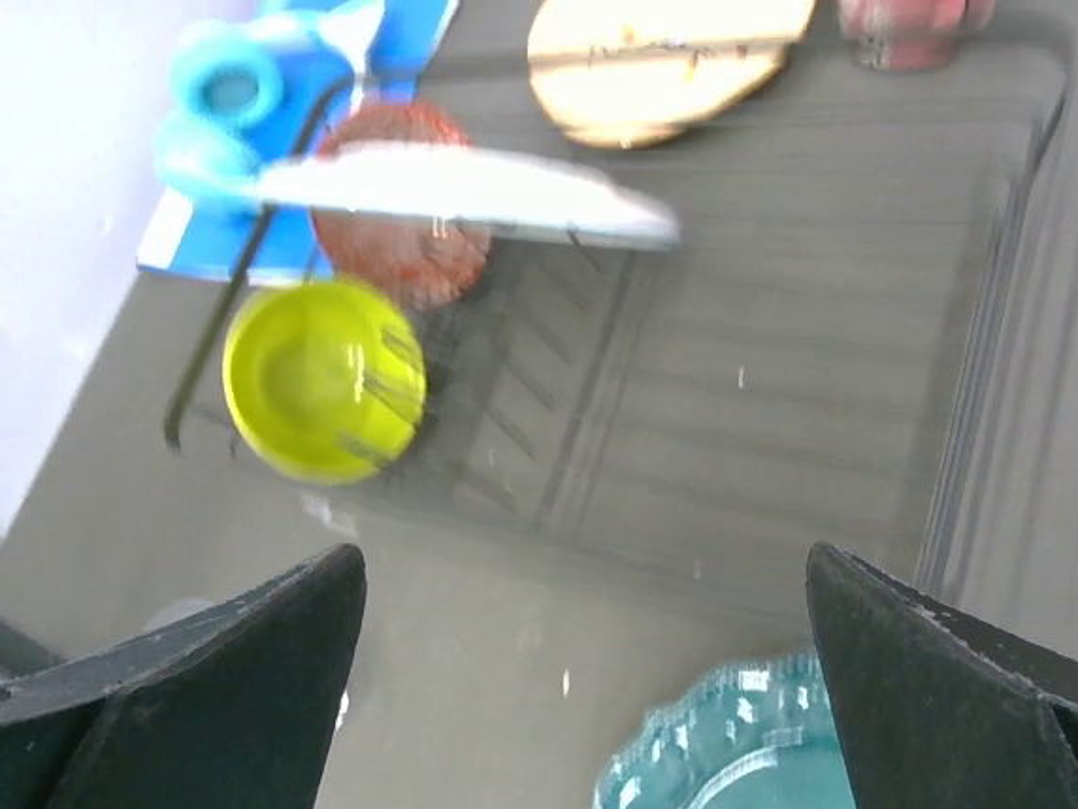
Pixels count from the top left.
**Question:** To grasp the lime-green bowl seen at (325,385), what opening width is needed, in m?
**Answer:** ~0.108 m

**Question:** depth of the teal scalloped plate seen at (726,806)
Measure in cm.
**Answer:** ~32.8 cm

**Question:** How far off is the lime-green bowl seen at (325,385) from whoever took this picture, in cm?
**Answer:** ~42.9 cm

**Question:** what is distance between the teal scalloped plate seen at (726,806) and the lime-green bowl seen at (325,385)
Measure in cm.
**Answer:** ~31.1 cm

